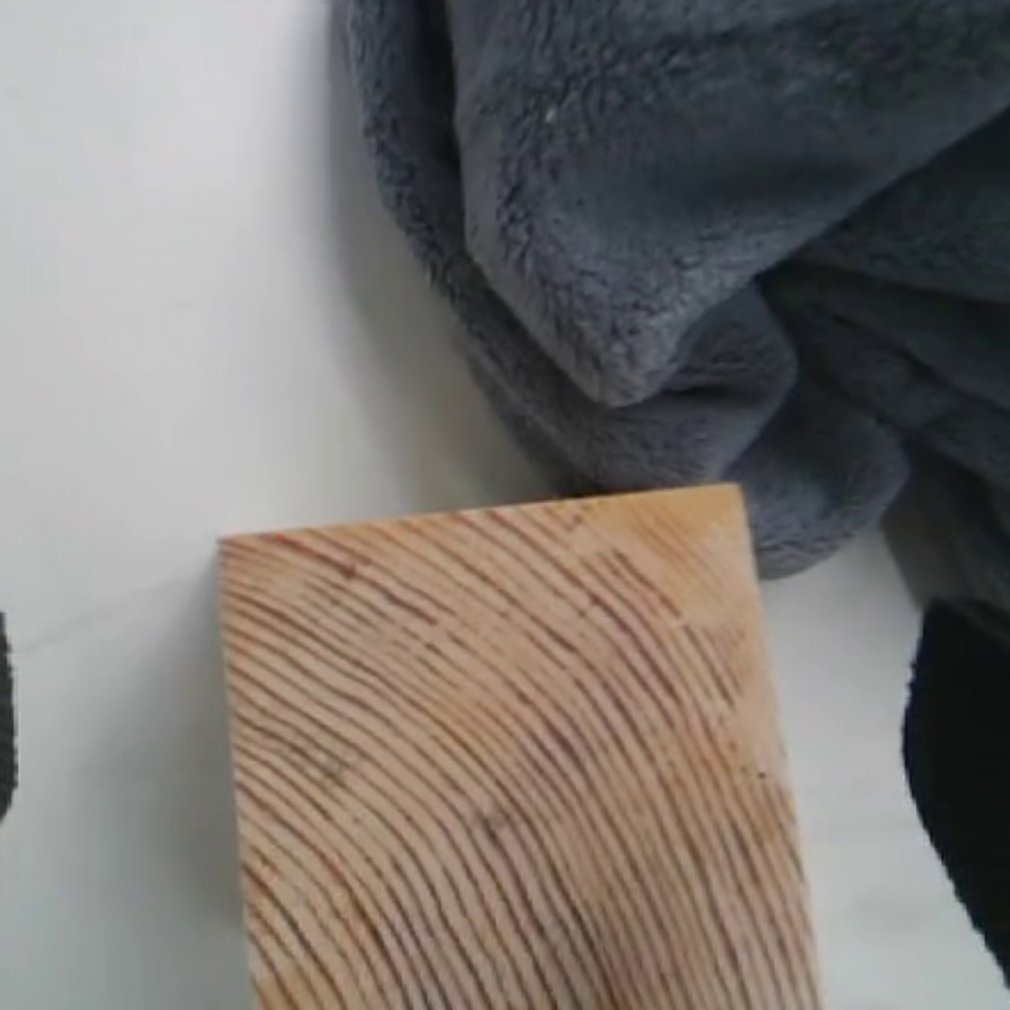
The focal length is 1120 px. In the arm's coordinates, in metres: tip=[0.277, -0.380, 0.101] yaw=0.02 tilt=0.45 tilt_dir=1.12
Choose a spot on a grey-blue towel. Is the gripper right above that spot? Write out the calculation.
Grey-blue towel: pixel (807, 218)
Spot straight below the gripper: (411, 670)
Gap right in the image ≈ 0.065 m
Gap up in the image ≈ 0.069 m
Image right, in the arm's axes = (cos(yaw), sin(yaw)) = (cos(0.02), sin(0.02)) = (1.000, 0.020)
Image up, in the arm's axes = (-sin(yaw), cos(yaw)) = (-0.020, 1.000)
Move = gap right · image right + gap up · image up = 0.065 · (1.000, 0.020) + 0.069 · (-0.020, 1.000) = (0.064, 0.070) m
Goal = tip + move = (0.277, -0.380) + (0.064, 0.070) = (0.341, -0.310) m
Length of the move = √(0.064² + 0.070²) = 0.095 m
Lined up (within 0.02 m)? 0.095 ≥ 0.02, so no
